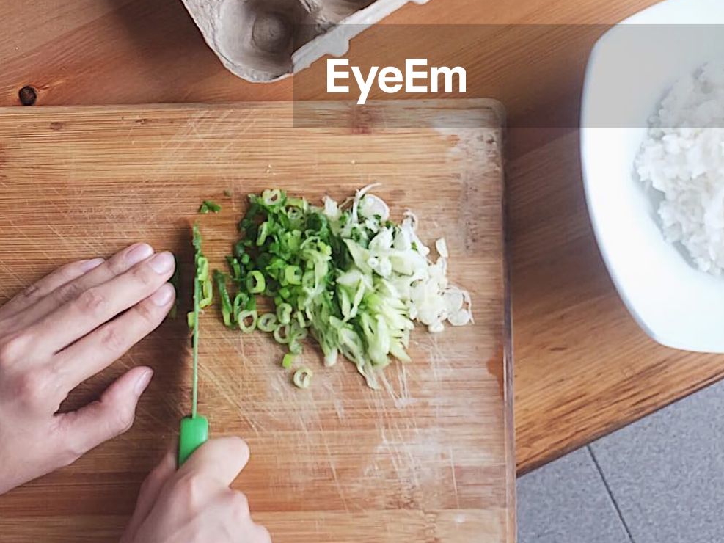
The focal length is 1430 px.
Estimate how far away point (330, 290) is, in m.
0.846
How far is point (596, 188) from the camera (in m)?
0.796
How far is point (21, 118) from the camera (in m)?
0.874
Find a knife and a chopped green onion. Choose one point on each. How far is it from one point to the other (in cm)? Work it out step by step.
Knife: pixel (194, 420), depth ≈ 84.1 cm
Chopped green onion: pixel (339, 279), depth ≈ 84.1 cm
Gap in the image plane ≈ 11.9 cm
Depth gap = 84.1 - 84.1 = 0.0 cm
Total distance = sqrt(gap in the image plane^2 + depth gap^2) = sqrt(11.9^2 + 0.0^2) = 11.9 cm
